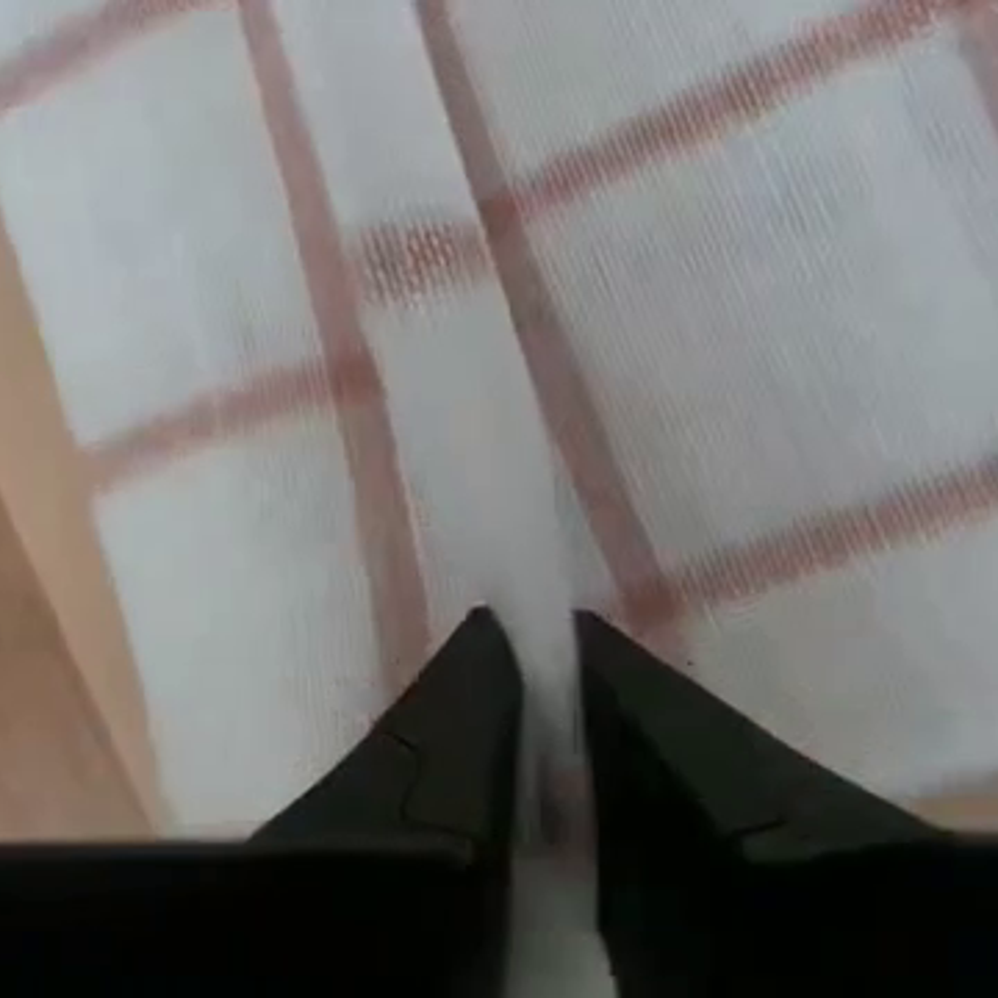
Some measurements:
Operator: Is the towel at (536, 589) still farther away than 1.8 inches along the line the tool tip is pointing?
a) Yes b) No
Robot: b)
